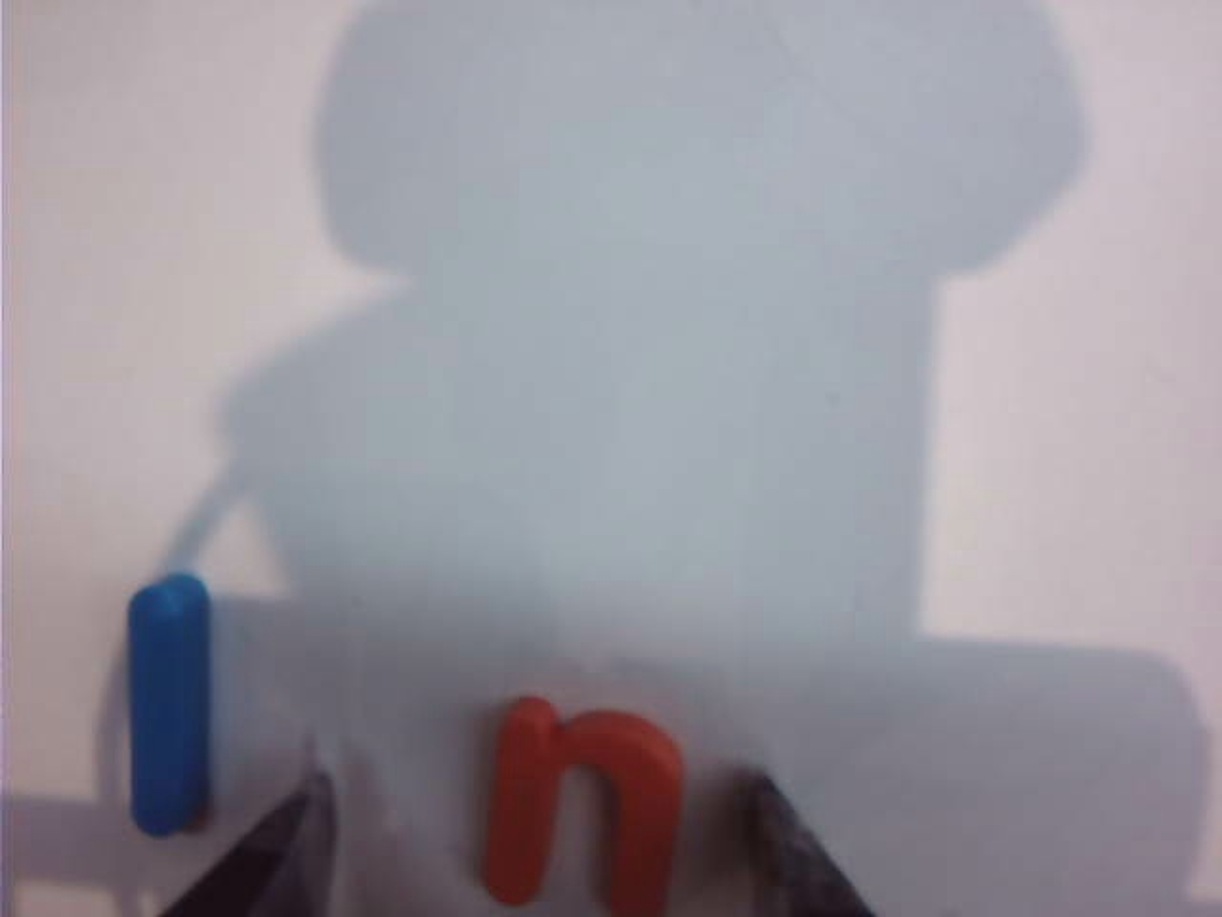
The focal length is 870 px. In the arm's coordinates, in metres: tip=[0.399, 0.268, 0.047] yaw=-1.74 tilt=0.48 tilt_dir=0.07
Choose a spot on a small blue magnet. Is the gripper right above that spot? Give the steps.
Small blue magnet: at (167, 703)
Where the gripper would land: (545, 785)
Offset right in the picture ≈ -0.046 m
Offset up in the picture ≈ 0.006 m
Picture right, in the arm's axes = (cos(yaw), sin(yaw)) = (cos(-1.74), sin(-1.74)) = (-0.168, -0.986)
Picture up, in the arm's axes = (-sin(yaw), cos(yaw)) = (0.986, -0.168)
Move = offset right · picture right + offset up · picture up = -0.046 · (-0.168, -0.986) + 0.006 · (0.986, -0.168) = (0.014, 0.044) m
New position = tip + move = (0.399, 0.268) + (0.014, 0.044) = (0.413, 0.312) m
Length of the move = √(0.014² + 0.044²) = 0.046 m
Lined up (within 0.02 m)? 0.046 ≥ 0.02, so no
